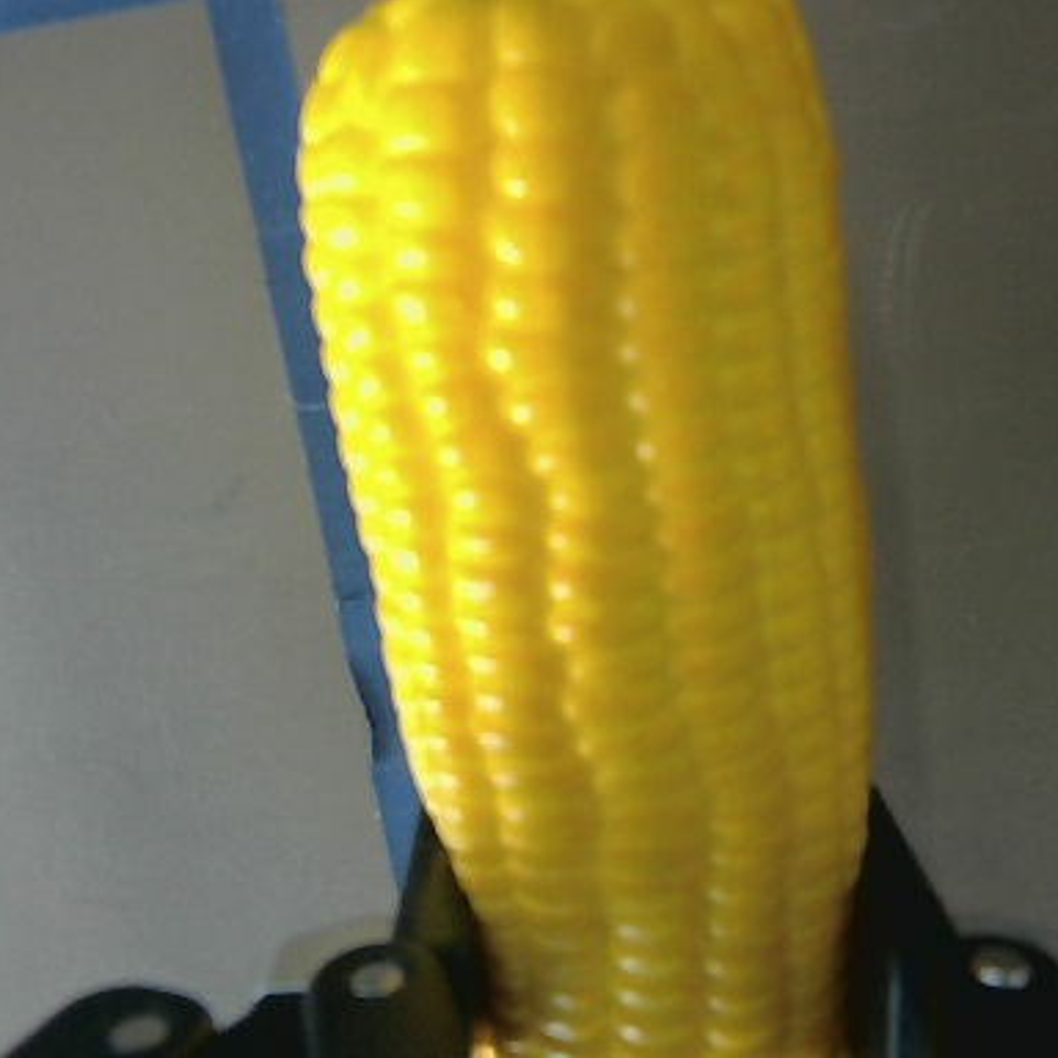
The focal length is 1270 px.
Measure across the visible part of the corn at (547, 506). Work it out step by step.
Actual size ≈ 4.6 cm
Edge pixels: (358, 522), (858, 480)
Apparent size = sqrt((858 - 358)^2 + (522 - 480)^2) = 502 px
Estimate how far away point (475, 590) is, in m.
0.110
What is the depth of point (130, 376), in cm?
18.2
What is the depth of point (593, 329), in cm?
10.3
